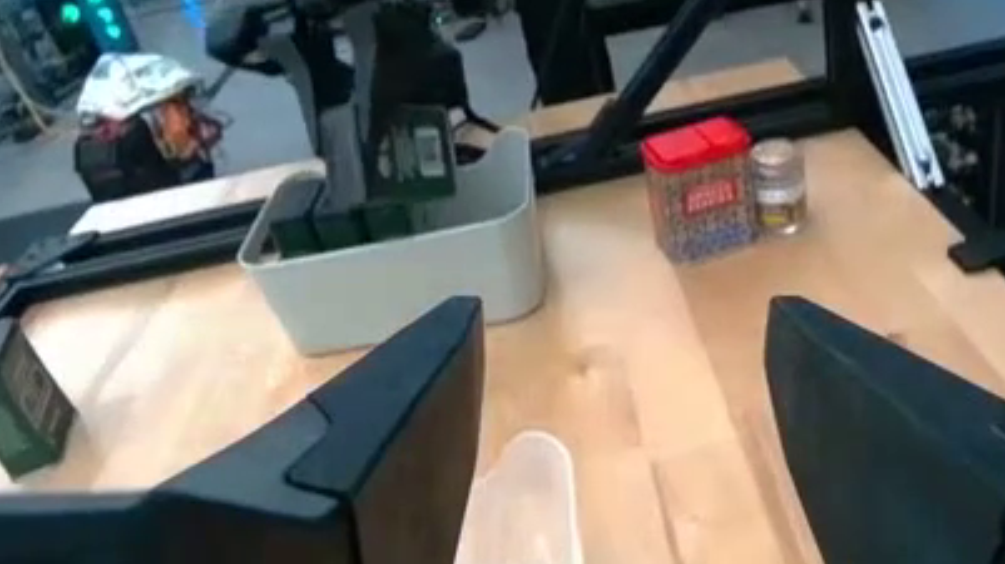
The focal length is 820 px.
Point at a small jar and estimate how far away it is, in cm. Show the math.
Position in the image: (778, 154)
Edges: (774, 138), (785, 233)
Apparent size = sqrt((785 - 774)**2 + (233 - 138)**2) = 96 px
True size ~ 6.6 cm
Depth = focal length * true size / apparent size = 820 * 6.6 / 96 = 56.4 cm
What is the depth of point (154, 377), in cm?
57.0
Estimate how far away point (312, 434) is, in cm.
6.8
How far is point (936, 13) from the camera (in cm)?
291.8
